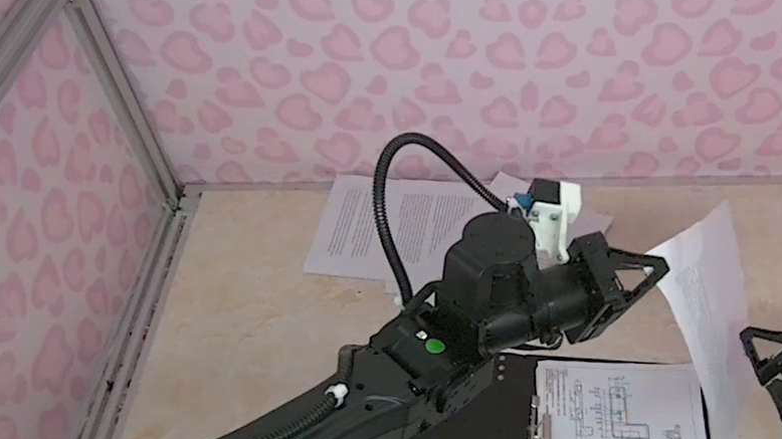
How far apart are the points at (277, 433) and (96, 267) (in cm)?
72.4
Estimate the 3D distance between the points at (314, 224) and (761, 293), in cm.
68.7
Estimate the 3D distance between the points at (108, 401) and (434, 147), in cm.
66.8
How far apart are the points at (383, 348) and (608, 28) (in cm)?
67.0
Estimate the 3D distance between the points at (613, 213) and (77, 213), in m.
0.77
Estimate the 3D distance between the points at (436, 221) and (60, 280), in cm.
52.4
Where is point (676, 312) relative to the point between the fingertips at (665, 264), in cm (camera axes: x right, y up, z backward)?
0.9, -4.5, 0.6
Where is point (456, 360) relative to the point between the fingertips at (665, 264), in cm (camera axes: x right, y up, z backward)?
-18.9, -7.0, 12.8
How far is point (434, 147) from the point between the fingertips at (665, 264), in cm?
24.0
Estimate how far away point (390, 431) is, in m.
0.55
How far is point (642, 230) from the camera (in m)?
1.17
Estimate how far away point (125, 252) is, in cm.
115.9
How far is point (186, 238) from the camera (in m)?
1.19
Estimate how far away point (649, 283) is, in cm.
67.9
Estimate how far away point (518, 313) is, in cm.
62.0
